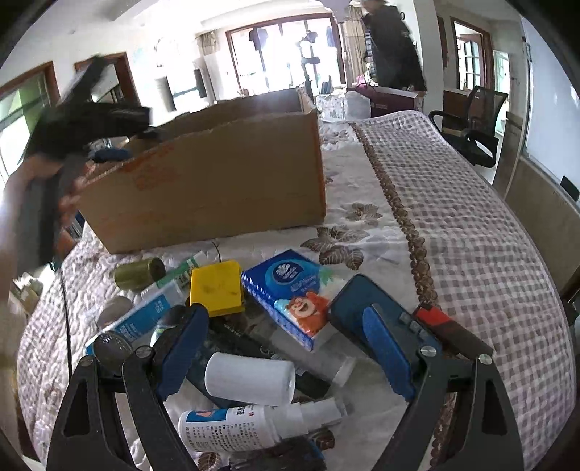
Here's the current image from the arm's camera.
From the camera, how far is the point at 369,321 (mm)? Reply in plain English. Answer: The estimated depth of the point at 369,321 from the camera is 97 mm.
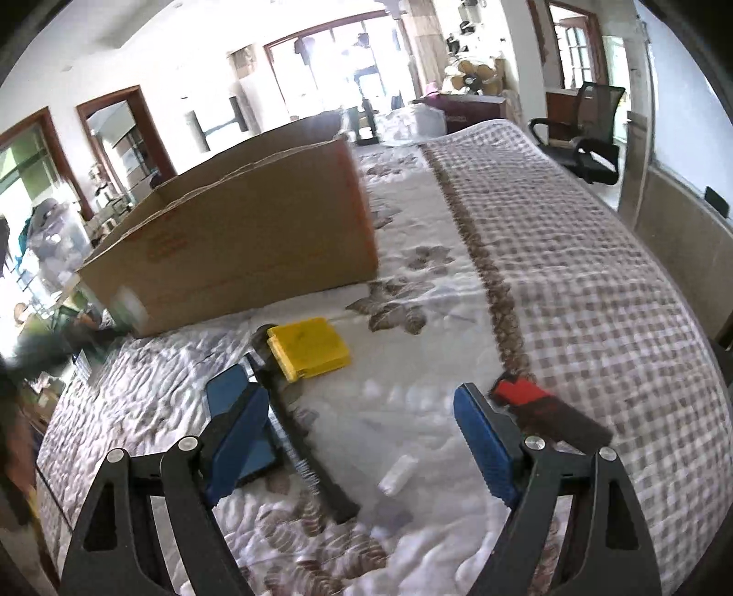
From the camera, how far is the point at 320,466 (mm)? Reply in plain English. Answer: The estimated depth of the point at 320,466 from the camera is 128 mm.
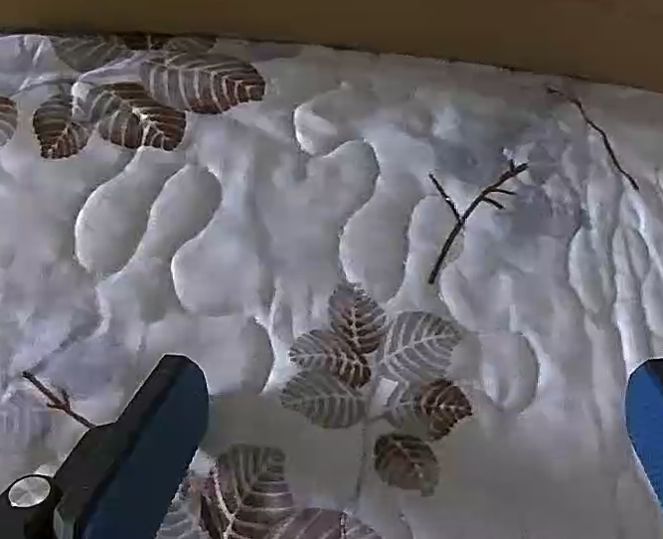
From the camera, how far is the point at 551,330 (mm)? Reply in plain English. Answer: The estimated depth of the point at 551,330 from the camera is 153 mm.
